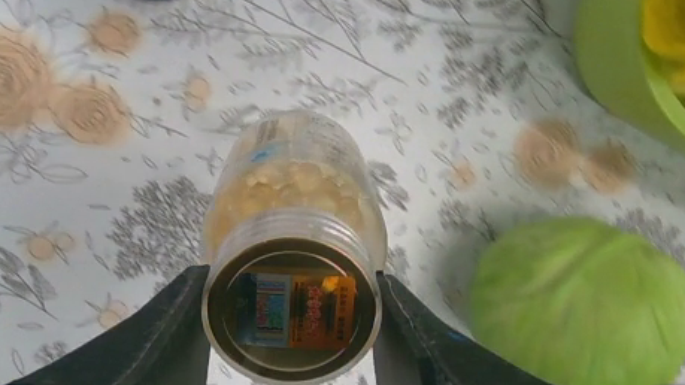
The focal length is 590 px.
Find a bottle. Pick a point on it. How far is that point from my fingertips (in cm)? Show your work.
Where the fingertips would meet: at (293, 286), depth ≈ 14.9 cm
Bottle: at (296, 229), depth ≈ 12.4 cm
Forward = object depth − fingertip depth = 12.4 − 14.9 = -2.5 cm
Right of the fingertips ≈ 0.1 cm
Down from the fingertips ≈ -1.5 cm
Total distance = √(forward² + right² + down²) = √((-2.5)² + 0.1² + (-1.5)²) = 2.9 cm
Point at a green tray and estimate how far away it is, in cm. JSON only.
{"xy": [624, 79], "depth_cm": 26.1}
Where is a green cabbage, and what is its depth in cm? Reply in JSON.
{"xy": [576, 300], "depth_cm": 24.7}
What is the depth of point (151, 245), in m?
0.286
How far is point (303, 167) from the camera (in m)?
0.147
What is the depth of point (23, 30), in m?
0.263
